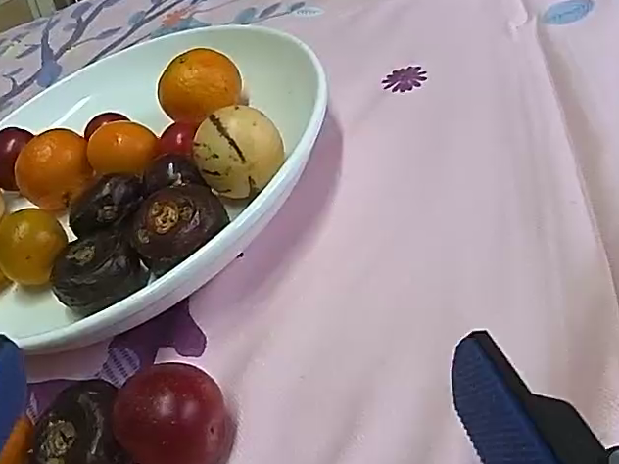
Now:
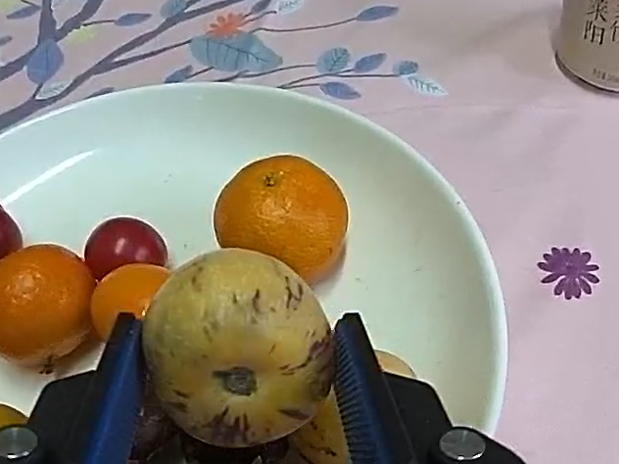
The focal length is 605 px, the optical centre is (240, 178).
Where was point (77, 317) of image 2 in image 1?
[80, 162]
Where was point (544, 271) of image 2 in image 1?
[386, 83]
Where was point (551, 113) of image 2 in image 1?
[400, 1]
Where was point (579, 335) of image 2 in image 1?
[411, 108]
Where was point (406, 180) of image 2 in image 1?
[274, 47]
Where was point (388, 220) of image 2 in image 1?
[267, 73]
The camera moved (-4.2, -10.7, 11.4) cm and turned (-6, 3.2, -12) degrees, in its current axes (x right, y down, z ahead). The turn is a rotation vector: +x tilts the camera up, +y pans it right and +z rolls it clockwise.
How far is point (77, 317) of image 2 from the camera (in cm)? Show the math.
Match in image 1: (80, 162)
Lens distortion: too large to triangulate
Depth ~ 19.2 cm
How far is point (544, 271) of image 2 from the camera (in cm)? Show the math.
Match in image 1: (386, 83)
Lens distortion: too large to triangulate
Depth ~ 21.2 cm
